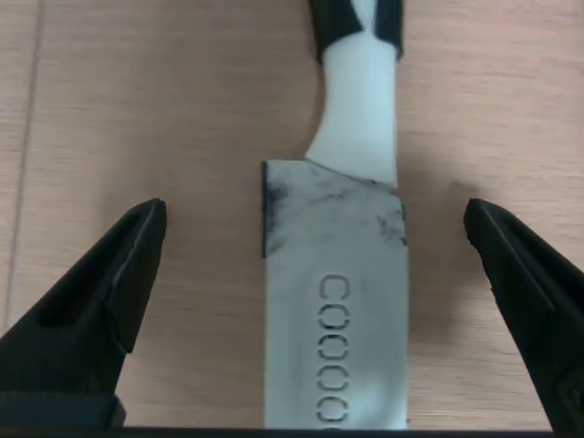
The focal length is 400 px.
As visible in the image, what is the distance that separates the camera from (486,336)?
0.501 feet

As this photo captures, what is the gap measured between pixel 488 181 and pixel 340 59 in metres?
0.075

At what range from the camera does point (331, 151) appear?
14.1cm

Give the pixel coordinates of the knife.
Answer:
(341,280)

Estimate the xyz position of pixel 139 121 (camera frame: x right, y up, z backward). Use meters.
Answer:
(-0.060, 0.039, -0.155)

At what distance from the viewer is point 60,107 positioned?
15.5 cm

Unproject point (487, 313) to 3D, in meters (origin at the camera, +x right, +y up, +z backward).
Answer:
(0.075, -0.036, -0.152)

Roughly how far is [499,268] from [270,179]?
72 millimetres

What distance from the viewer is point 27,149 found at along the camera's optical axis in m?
0.153

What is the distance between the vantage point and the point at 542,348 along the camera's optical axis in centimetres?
9.0

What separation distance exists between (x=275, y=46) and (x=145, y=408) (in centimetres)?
14.7

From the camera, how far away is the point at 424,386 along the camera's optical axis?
0.149 m

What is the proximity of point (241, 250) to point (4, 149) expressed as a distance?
101mm

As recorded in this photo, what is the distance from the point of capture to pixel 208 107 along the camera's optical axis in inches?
6.16

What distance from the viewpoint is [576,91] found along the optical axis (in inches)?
6.28
